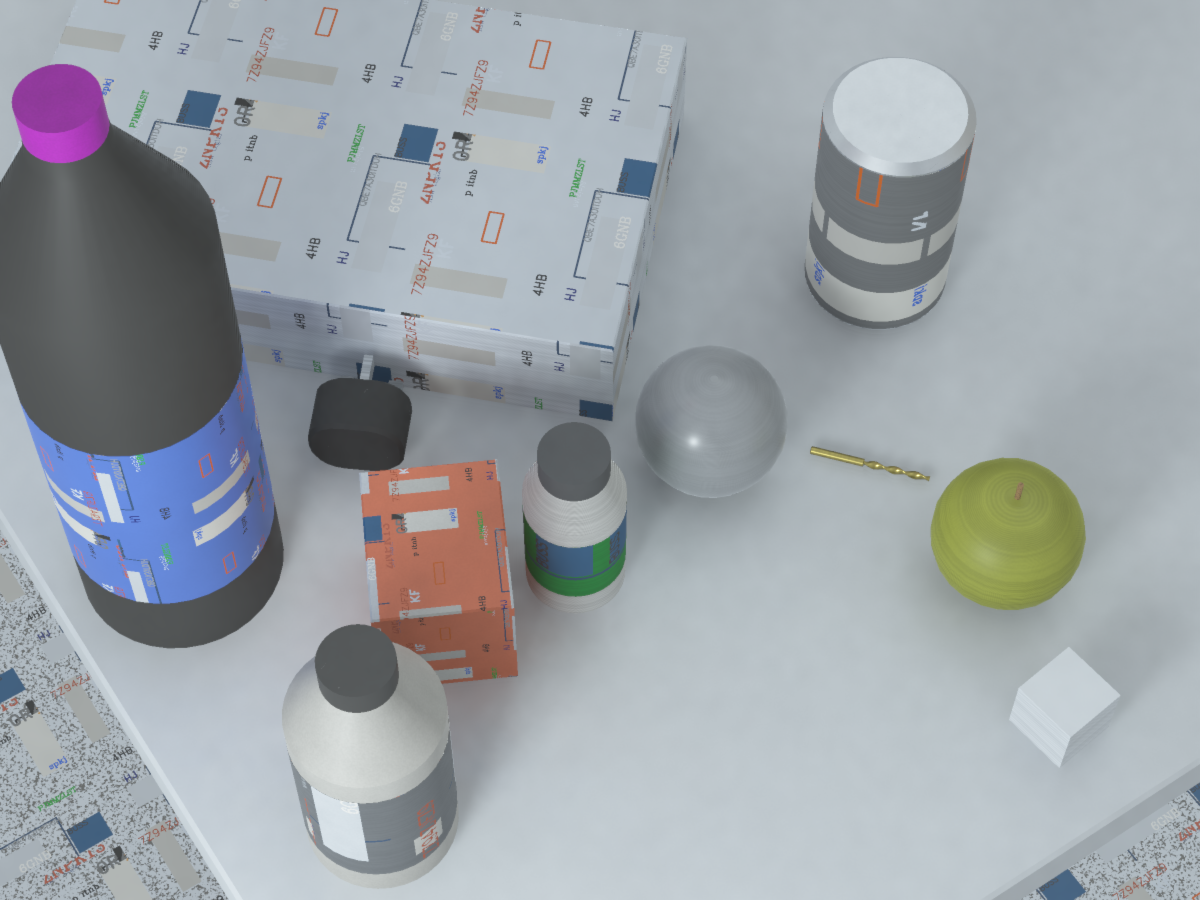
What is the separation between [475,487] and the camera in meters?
1.072

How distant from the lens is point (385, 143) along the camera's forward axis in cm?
117.6

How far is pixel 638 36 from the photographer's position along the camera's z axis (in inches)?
47.65

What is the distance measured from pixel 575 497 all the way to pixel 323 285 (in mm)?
171

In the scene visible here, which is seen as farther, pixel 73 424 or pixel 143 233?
pixel 73 424

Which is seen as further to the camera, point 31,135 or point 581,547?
point 581,547

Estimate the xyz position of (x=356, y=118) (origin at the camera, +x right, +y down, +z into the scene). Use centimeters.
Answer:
(-11.2, -15.2, 118.4)

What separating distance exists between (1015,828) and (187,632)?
356 millimetres

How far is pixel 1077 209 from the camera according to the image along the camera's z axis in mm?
1228

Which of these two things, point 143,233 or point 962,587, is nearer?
point 143,233

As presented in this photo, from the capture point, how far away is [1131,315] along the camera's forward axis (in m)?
1.195

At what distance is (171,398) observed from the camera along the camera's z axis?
0.950m

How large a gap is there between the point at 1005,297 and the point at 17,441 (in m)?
0.458

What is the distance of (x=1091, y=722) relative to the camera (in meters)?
1.055

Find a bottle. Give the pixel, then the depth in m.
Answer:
(133, 371), 0.926 m

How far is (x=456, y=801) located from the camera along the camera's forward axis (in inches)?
41.07

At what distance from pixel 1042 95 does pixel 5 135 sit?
0.507 meters

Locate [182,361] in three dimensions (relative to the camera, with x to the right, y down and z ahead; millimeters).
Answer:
(-152, -32, 938)
